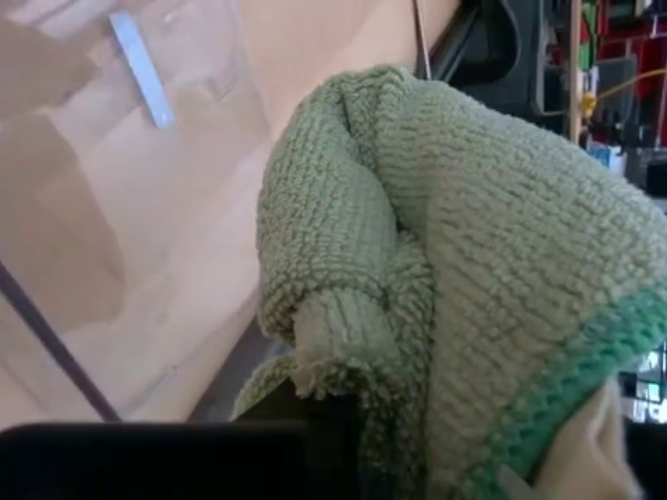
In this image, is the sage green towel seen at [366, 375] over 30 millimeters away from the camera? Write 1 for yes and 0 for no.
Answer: 1
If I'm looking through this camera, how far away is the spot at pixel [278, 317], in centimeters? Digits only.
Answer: 7.8
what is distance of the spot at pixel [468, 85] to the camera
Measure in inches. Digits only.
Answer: 19.0
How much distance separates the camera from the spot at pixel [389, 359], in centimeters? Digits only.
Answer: 6.5
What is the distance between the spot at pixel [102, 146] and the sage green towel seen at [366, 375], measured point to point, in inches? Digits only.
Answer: 5.6
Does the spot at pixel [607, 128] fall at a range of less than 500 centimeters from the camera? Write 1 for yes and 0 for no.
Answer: 1
